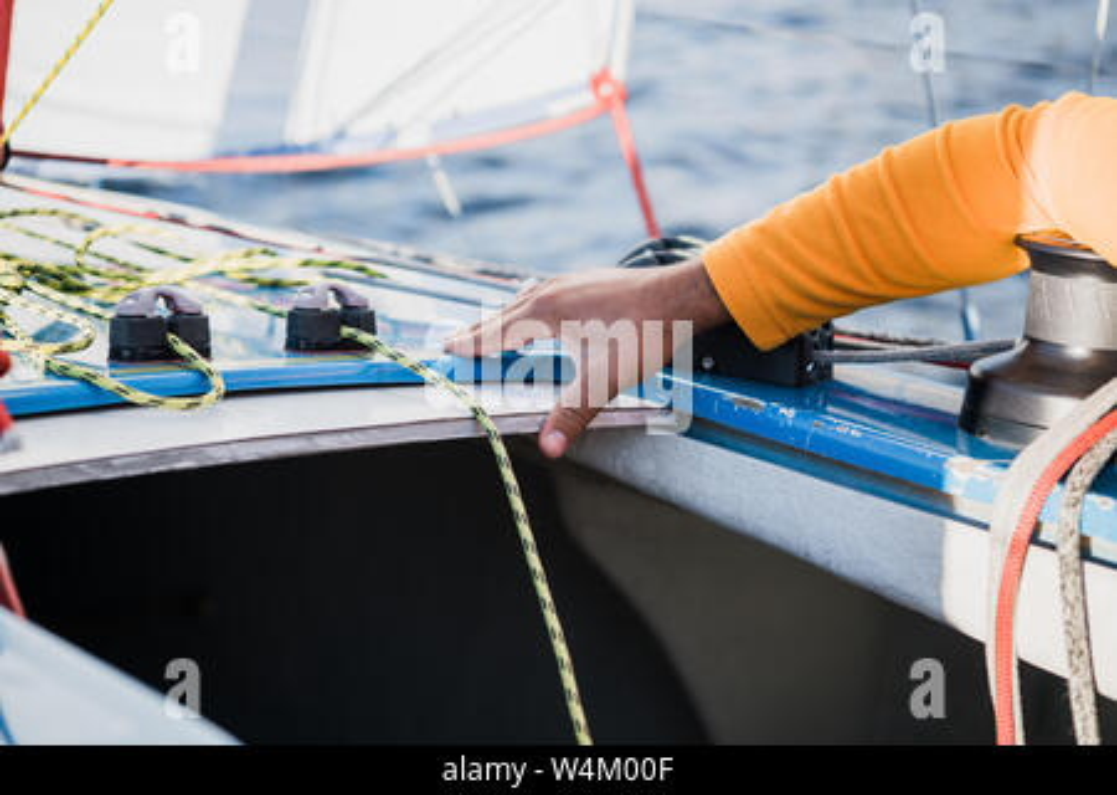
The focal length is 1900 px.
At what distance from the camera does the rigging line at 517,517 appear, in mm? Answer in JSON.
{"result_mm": 1289}
